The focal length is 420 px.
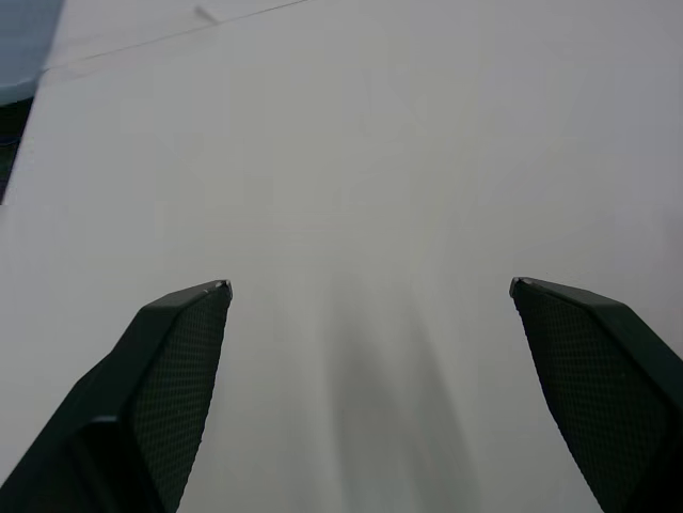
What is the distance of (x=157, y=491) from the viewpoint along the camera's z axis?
0.203ft

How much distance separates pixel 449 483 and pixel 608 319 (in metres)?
0.081

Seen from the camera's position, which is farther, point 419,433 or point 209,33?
point 209,33

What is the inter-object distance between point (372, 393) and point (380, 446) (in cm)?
1.7

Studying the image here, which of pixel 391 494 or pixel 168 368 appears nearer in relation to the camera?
pixel 168 368

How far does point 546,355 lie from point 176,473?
0.240 feet

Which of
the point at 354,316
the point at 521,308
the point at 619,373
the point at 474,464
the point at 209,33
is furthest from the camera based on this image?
the point at 209,33

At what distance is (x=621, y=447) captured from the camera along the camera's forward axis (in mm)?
63

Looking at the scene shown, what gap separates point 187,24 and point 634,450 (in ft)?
1.039

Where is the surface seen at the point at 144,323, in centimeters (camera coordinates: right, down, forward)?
(-3.2, 1.1, 6.9)

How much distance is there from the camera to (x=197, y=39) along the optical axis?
0.265m

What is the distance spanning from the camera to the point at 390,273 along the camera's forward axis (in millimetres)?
161

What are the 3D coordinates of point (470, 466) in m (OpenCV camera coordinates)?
(0.038, 0.062, 0.125)

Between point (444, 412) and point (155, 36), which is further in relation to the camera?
point (155, 36)

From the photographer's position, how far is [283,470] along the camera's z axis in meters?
0.135

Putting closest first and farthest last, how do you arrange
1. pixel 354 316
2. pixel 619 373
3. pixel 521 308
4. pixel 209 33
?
pixel 619 373 < pixel 521 308 < pixel 354 316 < pixel 209 33

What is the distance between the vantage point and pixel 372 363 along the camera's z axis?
148mm

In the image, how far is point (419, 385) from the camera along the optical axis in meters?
0.140

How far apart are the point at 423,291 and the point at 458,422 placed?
0.151 feet

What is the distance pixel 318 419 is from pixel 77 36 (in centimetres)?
32.1

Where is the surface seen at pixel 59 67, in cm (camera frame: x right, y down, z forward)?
(-19.3, -13.0, 28.5)

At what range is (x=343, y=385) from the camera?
14.6 centimetres

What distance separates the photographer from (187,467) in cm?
7.4
